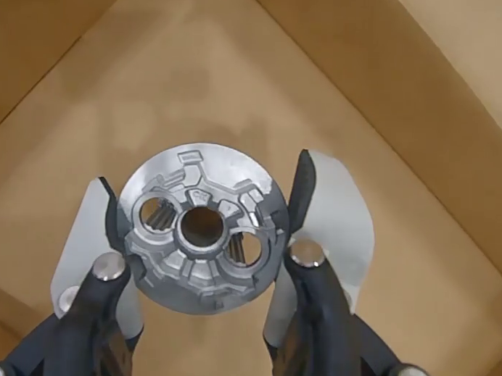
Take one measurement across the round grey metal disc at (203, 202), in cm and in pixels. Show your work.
Physical size ≈ 5.4 cm
Edges: (203, 143), (203, 313)
Size in pixels = 313 − 143 = 170 px
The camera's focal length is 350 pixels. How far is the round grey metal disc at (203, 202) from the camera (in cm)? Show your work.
Distance = focal length × physical size / size in pixels = 350 × 5.4 / 170 = 11.1 cm
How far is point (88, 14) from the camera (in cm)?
15.1
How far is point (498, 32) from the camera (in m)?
0.111
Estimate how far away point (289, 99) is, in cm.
17.6
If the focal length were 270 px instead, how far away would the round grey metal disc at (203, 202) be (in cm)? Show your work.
Distance = focal length × physical size / size in pixels = 270 × 5.4 / 170 = 8.6 cm
